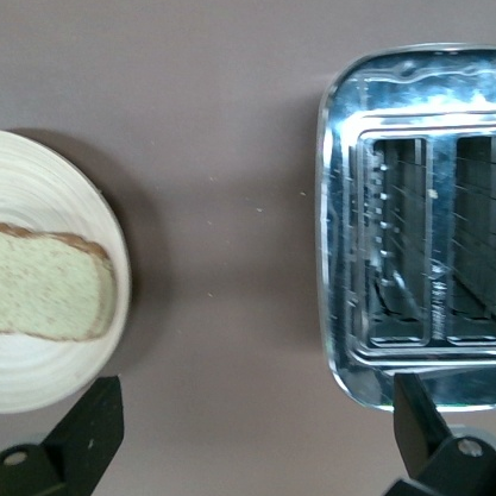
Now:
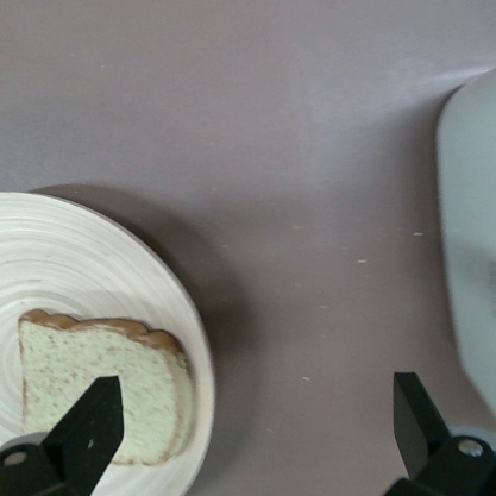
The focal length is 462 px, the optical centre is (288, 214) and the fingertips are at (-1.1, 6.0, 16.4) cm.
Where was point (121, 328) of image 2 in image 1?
[64, 238]
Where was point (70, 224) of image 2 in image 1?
[32, 157]
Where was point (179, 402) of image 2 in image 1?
[102, 293]
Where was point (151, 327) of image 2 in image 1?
[86, 240]
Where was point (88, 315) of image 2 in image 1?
[39, 229]
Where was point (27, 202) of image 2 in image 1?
out of view
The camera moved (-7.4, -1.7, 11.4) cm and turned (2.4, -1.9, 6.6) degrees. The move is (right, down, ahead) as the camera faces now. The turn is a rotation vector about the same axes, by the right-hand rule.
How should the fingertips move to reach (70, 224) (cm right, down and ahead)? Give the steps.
Match in image 1: (32, 157)
Lens distortion: small, but the shift is too small to rely on once the turn is undone
Estimated depth ≈ 34.0 cm
Right of the camera = (x - centre x) * depth / focal length = (70 - 288) * 34.0 / 462 = -16.0 cm
Down from the camera = (y - centre y) * depth / focal length = (224 - 214) * 34.0 / 462 = 0.7 cm
Offset = (right, down, depth) - fingertips = (-16.0, 0.7, 34.0) - (-1.1, 6.0, 16.4) = (-14.9, -5.3, 17.6) cm
Between the fingers? no
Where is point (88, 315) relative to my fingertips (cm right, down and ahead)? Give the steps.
Match in image 1: (39, 229)
Lens distortion: small
With the camera's turn undone = (39, 229) rotated by (-2.4, 1.9, -6.6) degrees = (62, 275)
Parallax in y = 275 - 315 = -40 px
Pixels from centre = 275 - 214 = 61 px
Depth = (focal length * move down - pixels from centre * move ahead) / parallax = (462 * (-1.7) - 61 * 11.4) / (-40) = (-785.4 - 695.4) / (-40) = -1480.8 / (-40) = 37.0 cm
Right of the camera = (x - centre x) * depth / focal length = (88 - 288) * 37.0 / 462 = -16.0 cm
Down from the camera = (y - centre y) * depth / focal length = (315 - 214) * 37.0 / 462 = 8.1 cm
Offset = (right, down, depth) - fingertips = (-16.0, 8.1, 37.0) - (-1.1, 6.0, 16.4) = (-14.9, 2.1, 20.6) cm
Between the fingers? no
